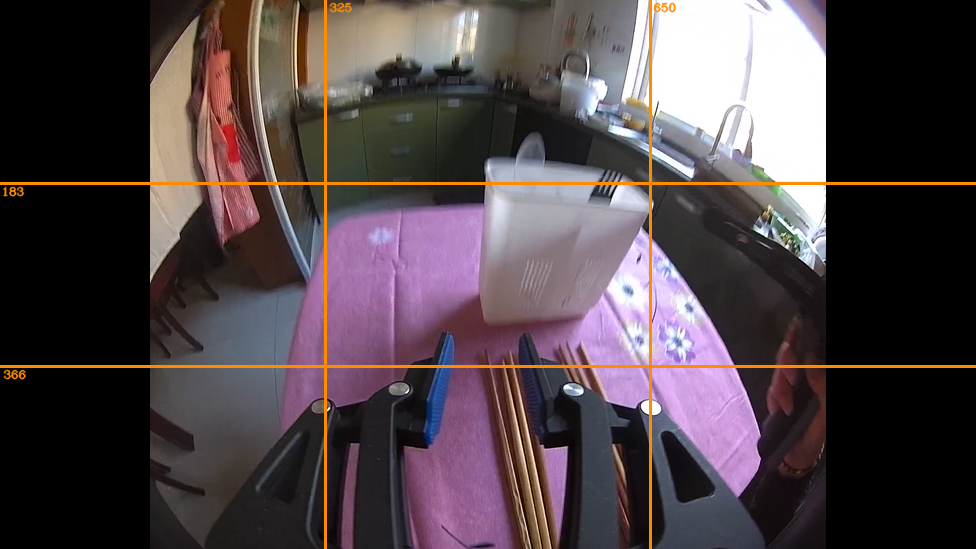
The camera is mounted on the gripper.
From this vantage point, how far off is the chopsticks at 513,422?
Approx. 20.7 cm.
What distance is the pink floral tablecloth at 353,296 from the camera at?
Approx. 29.2 cm.
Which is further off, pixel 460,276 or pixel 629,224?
Pixel 460,276.
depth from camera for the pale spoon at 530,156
Approx. 20.1 cm.
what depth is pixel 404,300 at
Approx. 29.7 cm.
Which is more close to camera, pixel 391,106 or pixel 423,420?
Pixel 423,420.
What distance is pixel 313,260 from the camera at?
Approx. 125.7 cm.
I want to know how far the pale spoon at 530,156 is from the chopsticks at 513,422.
Approx. 23.4 cm.
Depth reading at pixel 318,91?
Approx. 98.4 cm.
